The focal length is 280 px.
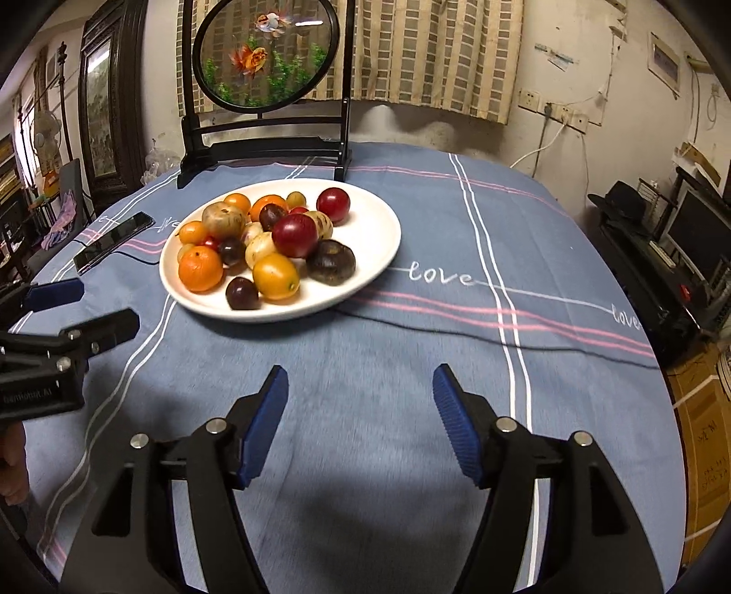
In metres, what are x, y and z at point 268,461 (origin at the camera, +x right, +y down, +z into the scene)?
(-0.056, 0.098, 0.142)

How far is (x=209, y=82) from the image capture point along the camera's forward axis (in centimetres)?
37.2

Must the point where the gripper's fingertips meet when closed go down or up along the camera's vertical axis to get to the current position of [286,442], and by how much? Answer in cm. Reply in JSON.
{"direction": "down", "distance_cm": 5.2}

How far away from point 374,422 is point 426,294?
12.6 centimetres

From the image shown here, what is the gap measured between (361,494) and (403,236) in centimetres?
26.1

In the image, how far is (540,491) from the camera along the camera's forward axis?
4.75 inches

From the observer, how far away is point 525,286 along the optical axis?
10.02 inches

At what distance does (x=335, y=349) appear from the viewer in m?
0.206

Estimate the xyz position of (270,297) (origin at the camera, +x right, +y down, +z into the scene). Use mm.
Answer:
(-73, -1, 218)

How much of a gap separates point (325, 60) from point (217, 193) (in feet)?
0.980

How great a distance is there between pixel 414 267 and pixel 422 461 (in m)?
0.181

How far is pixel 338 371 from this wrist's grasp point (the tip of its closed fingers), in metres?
0.068

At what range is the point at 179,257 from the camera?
0.237 metres

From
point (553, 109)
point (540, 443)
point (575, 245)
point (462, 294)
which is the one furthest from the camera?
point (553, 109)

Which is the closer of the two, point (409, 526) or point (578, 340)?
point (409, 526)

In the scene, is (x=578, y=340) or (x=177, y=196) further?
(x=177, y=196)

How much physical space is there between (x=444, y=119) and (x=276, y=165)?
0.763m

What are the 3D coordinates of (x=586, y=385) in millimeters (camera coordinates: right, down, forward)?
(189, 73, 171)

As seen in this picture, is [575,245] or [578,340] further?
[575,245]

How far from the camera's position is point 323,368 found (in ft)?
0.641

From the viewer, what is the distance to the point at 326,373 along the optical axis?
19.1 cm

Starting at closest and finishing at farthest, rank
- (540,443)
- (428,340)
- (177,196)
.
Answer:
(540,443) < (428,340) < (177,196)

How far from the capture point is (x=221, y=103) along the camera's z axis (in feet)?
1.323

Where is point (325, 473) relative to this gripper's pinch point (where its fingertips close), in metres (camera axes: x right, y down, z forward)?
(-0.022, 0.065, 0.011)

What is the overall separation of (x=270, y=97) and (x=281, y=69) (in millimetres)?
61

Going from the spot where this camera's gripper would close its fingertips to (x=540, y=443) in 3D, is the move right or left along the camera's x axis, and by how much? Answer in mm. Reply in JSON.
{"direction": "right", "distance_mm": 55}

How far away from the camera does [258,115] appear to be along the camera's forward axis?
431 mm
